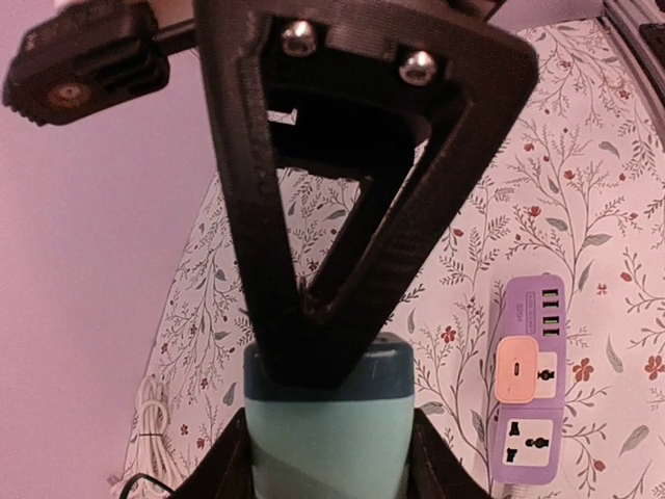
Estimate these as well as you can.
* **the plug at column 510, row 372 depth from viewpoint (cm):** 19.0
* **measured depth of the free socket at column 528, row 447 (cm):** 19.1
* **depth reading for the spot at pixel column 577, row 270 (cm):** 25.3
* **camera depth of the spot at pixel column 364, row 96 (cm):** 6.5
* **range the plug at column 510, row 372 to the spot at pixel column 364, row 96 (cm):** 19.6
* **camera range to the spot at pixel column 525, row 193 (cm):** 31.3
